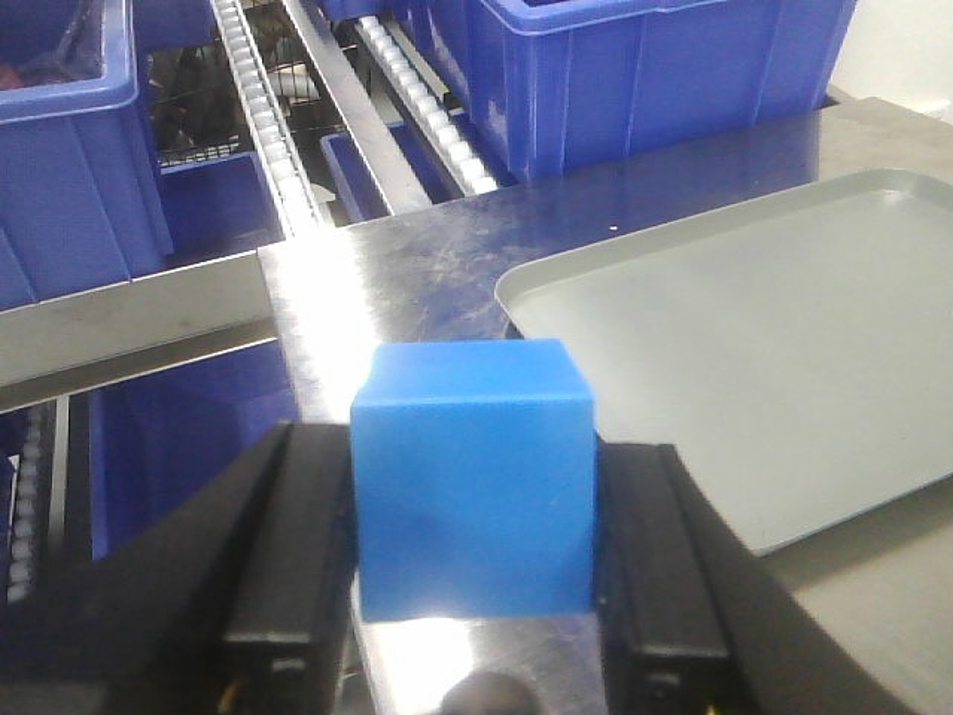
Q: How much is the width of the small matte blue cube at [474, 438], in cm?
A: 3.3cm.
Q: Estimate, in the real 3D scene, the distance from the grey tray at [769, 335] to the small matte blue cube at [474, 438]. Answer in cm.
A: 36.9cm.
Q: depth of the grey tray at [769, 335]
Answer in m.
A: 0.428m.
